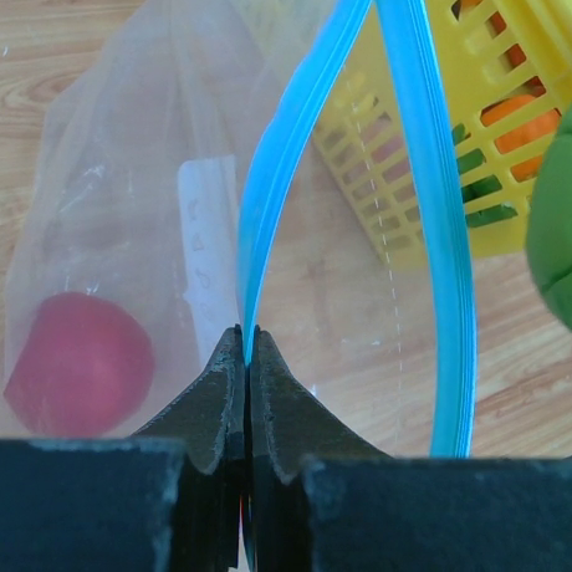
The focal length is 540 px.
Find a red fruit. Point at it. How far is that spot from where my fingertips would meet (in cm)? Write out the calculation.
Where the fingertips would meet: at (248, 341), depth ≈ 14.9 cm
Red fruit: at (80, 379), depth ≈ 32.6 cm
Ahead = object depth - fingertip depth = 32.6 - 14.9 = 17.7 cm
Right of the fingertips ≈ -10.4 cm
Down from the fingertips ≈ 4.4 cm
Distance = √(ahead² + right² + down²) = √(17.7² + (-10.4)² + 4.4²) = 21.0 cm
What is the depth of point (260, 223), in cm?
12.5
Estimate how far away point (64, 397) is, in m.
0.325
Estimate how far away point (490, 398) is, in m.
0.419
